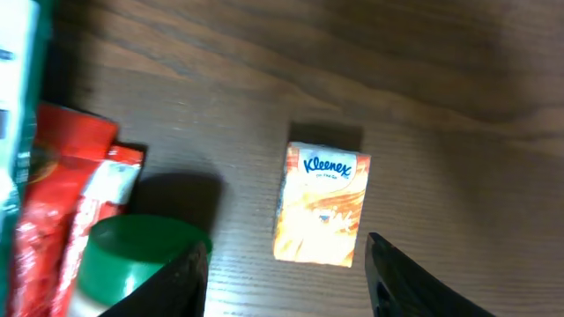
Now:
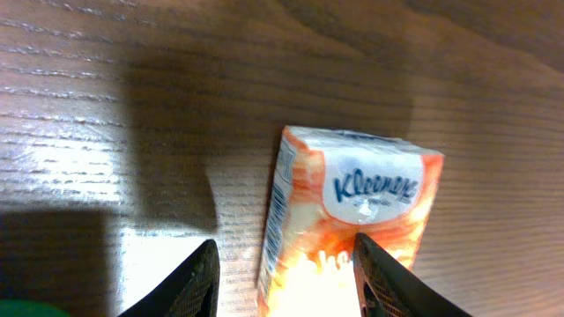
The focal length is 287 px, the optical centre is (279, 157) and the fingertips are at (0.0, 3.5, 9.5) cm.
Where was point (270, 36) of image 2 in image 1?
[294, 101]
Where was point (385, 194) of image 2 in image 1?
[332, 171]
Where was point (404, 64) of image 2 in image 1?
[364, 115]
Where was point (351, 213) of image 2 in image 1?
[315, 181]
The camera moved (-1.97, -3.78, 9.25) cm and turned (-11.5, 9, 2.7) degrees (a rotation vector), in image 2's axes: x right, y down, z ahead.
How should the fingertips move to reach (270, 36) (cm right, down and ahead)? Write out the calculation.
Same point in image 1: (294, 101)
Lens distortion: small
Without the rotation = (294, 101) rotated by (11.5, -9, -2.7) degrees = (244, 38)
Parallax in x = 244 - 270 = -26 px
Pixels from centre = 244 - 279 = -35 px
Depth = (focal length * move right - pixels from centre * move ahead) / parallax = (287 * (-1.97) - (-35) * 9.25) / (-26) = (-565.39 - (-323.75)) / (-26) = -241.64 / (-26) = 9.3 cm
Right of the camera = (x - centre x) * depth / focal length = (270 - 279) * 9.3 / 287 = -0.3 cm
Down from the camera = (y - centre y) * depth / focal length = (36 - 157) * 9.3 / 287 = -3.9 cm
From the fingertips = (right, down, depth) - fingertips = (-0.3, -3.9, 9.3) - (0.0, 3.5, 9.5) = (-0.3, -7.4, -0.2) cm
Is that point where the fingertips would close? no
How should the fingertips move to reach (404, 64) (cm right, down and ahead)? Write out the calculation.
Same point in image 1: (364, 115)
Lens distortion: small
Without the rotation = (364, 115) rotated by (11.5, -9, -2.7) degrees = (316, 53)
Parallax in x = 316 - 404 = -88 px
Pixels from centre = 316 - 279 = 37 px
Depth = (focal length * move right - pixels from centre * move ahead) / parallax = (287 * (-1.97) - 37 * 9.25) / (-88) = (-565.39 - 342.25) / (-88) = -907.64 / (-88) = 10.3 cm
Right of the camera = (x - centre x) * depth / focal length = (404 - 279) * 10.3 / 287 = 4.5 cm
Down from the camera = (y - centre y) * depth / focal length = (64 - 157) * 10.3 / 287 = -3.3 cm
From the fingertips = (right, down, depth) - fingertips = (4.5, -3.3, 10.3) - (0.0, 3.5, 9.5) = (4.5, -6.8, 0.8) cm
Is that point where the fingertips would close? no
